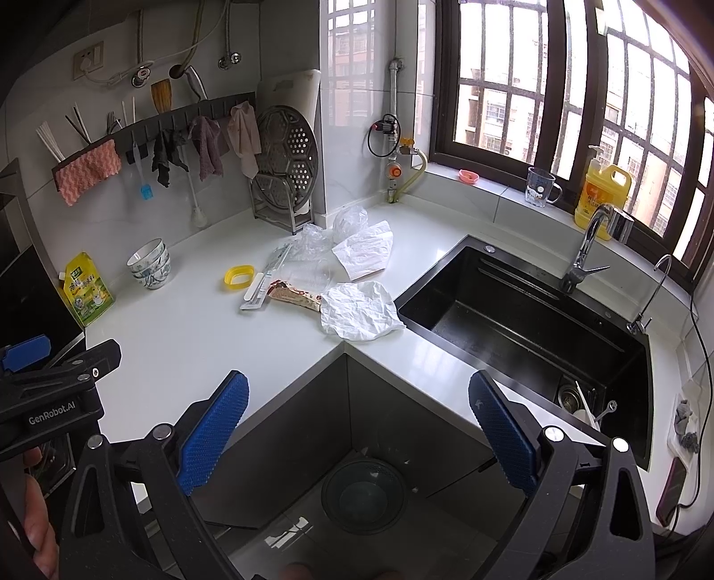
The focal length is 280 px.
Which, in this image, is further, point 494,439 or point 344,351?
point 344,351

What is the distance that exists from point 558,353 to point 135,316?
1.146 metres

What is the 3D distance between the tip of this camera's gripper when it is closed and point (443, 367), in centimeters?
33.8

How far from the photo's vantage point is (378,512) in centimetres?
73.6

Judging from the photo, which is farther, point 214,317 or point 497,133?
point 497,133

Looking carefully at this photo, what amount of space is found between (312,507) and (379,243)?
968 millimetres

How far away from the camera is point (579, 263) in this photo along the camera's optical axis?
1.703 ft

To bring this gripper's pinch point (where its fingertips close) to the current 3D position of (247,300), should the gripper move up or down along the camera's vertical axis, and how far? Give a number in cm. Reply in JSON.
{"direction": "up", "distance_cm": 4.5}

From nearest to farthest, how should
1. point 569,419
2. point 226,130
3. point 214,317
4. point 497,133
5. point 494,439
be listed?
point 494,439 → point 569,419 → point 214,317 → point 226,130 → point 497,133

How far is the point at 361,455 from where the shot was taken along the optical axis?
93.0 cm

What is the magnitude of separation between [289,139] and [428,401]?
66.9 centimetres

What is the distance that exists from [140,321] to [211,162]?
1.446ft

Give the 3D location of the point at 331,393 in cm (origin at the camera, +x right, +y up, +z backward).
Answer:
(-5.8, -19.3, -57.0)

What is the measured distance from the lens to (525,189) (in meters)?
0.709

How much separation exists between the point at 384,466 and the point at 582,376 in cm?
69.4

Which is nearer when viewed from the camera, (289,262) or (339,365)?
(339,365)

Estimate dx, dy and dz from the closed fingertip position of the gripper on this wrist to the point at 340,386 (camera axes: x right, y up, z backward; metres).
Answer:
(-0.041, -0.143, -0.454)

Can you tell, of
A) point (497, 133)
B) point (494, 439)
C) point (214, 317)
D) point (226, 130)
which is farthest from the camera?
point (497, 133)

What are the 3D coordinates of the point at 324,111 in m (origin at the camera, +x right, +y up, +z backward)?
(-0.086, 0.488, -0.567)

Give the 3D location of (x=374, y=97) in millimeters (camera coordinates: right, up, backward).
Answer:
(47, 622, -653)

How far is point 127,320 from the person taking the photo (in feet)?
1.612

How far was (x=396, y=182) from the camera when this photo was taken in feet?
2.786

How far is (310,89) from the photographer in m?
0.504

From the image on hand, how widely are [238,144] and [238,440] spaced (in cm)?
71.8

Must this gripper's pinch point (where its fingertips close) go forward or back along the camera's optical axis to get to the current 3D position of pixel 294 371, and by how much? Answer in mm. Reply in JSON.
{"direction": "forward", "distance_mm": 295}

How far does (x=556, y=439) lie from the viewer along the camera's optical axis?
0.061 metres

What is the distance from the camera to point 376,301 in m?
0.545
